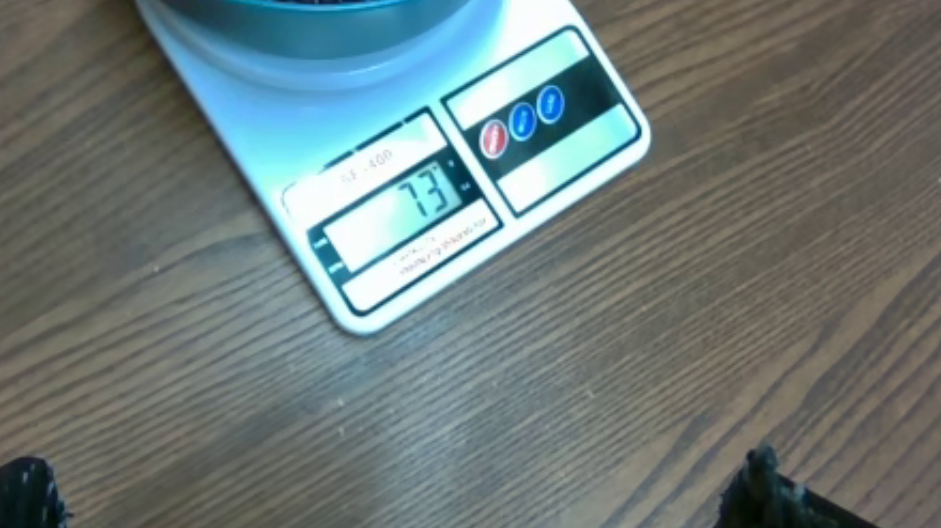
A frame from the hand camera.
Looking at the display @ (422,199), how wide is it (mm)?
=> About 21 mm.
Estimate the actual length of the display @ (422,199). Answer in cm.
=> About 5 cm.
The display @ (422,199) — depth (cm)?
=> About 27 cm.
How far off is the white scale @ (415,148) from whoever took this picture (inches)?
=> About 11 in.
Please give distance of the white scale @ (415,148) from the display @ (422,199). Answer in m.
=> About 0.02 m.
